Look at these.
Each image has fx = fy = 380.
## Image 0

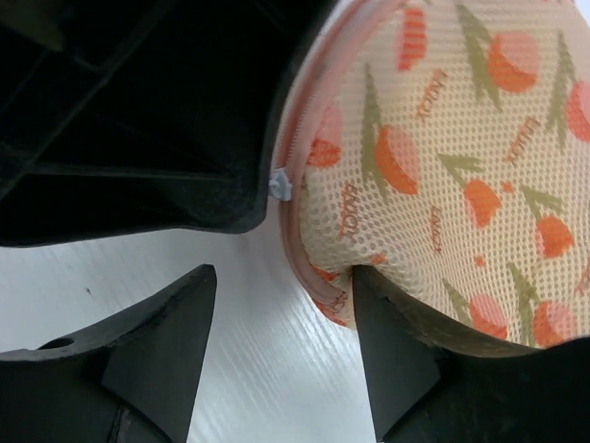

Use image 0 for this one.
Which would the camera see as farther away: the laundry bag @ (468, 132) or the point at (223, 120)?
laundry bag @ (468, 132)
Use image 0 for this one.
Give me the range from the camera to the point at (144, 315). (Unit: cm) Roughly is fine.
9
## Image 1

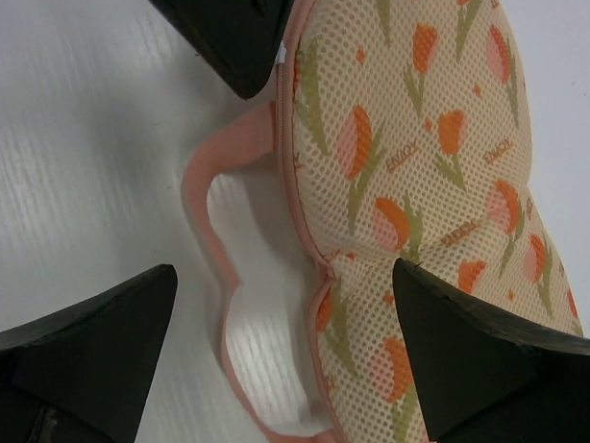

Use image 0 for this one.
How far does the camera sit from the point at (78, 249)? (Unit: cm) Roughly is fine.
17
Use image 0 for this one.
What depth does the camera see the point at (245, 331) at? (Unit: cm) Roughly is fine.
19
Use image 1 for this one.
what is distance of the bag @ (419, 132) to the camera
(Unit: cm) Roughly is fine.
18
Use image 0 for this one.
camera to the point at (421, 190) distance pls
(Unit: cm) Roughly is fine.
16
